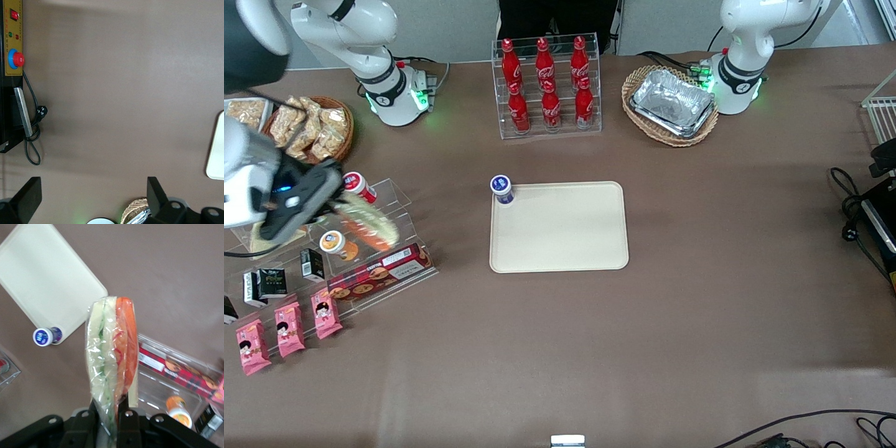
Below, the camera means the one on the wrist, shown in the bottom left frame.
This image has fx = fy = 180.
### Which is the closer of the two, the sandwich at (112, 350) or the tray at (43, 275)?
the sandwich

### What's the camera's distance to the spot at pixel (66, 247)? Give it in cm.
58.5 cm

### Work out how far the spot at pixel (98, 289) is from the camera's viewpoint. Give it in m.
0.577 m

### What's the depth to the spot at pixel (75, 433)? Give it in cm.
8.6 cm

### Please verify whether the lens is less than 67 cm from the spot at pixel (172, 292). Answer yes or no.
yes

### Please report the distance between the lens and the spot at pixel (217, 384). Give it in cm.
49.3 cm

